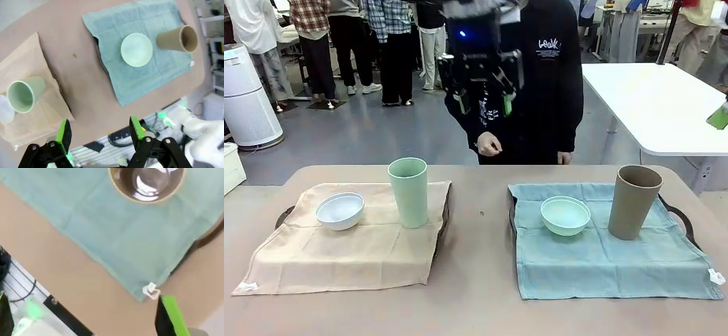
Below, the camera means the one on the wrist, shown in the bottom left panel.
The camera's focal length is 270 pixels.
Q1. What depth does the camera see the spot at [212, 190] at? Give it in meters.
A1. Estimated at 0.418 meters.

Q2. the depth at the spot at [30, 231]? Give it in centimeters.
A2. The depth is 49.3 centimeters.

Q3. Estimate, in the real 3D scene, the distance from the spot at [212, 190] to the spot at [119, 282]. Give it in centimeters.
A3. 22.8 centimeters

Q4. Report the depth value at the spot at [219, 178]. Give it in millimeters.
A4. The spot at [219, 178] sits about 413 millimeters away.

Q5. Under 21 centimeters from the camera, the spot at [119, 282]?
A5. no

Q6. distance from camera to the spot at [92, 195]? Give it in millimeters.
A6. Roughly 451 millimeters from the viewpoint.

